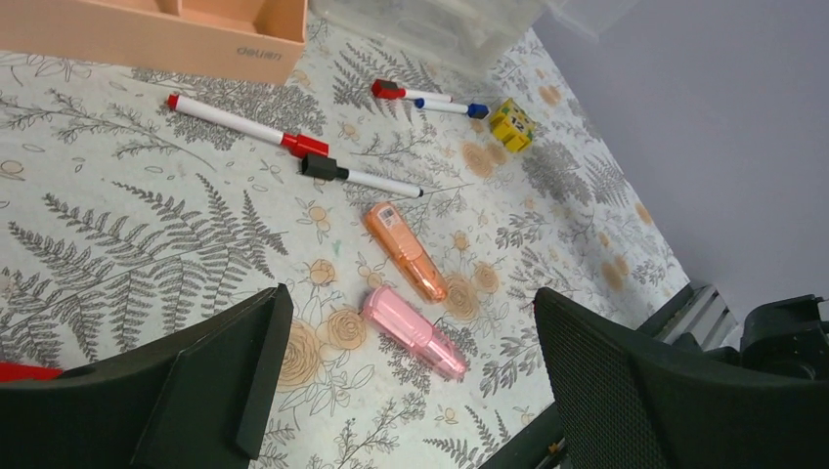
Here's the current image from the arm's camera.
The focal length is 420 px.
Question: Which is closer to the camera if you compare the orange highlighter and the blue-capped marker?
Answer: The orange highlighter

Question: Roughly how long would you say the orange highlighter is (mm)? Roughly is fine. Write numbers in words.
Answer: Eighty-four millimetres

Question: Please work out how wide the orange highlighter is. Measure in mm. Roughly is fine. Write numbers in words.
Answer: Twenty-four millimetres

